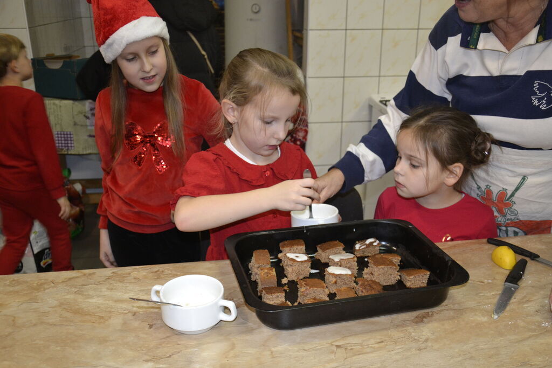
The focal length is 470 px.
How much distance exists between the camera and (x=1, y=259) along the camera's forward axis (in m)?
2.39

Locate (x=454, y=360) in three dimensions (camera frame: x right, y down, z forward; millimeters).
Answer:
(328, 325, 859)

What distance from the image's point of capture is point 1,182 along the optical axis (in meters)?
2.29

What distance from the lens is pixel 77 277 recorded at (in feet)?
3.72

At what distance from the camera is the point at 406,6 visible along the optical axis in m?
2.98

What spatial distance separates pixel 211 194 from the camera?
1.32m

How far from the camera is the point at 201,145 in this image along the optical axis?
2.01 metres

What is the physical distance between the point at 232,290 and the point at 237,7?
2749 mm

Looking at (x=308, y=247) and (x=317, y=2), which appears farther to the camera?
(x=317, y=2)

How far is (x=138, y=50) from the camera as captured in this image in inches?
63.2

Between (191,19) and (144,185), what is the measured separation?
1.28m

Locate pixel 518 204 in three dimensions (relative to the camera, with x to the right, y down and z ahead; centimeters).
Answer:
(78, 7, 150)

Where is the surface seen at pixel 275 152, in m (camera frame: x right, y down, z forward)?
(0.00, -0.10, 1.54)

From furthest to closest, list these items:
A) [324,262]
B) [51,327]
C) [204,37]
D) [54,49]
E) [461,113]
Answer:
[54,49] → [204,37] → [461,113] → [324,262] → [51,327]

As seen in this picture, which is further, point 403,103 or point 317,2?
point 317,2

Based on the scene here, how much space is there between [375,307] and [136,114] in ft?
3.89

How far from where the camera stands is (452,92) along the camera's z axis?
62.0 inches

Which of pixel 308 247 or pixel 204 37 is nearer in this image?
pixel 308 247

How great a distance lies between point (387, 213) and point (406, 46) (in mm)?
1717

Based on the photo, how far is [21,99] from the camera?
2.21 m

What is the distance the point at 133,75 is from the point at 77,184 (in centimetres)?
221

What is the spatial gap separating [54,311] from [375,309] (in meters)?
0.68

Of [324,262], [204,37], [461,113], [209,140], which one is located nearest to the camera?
[324,262]
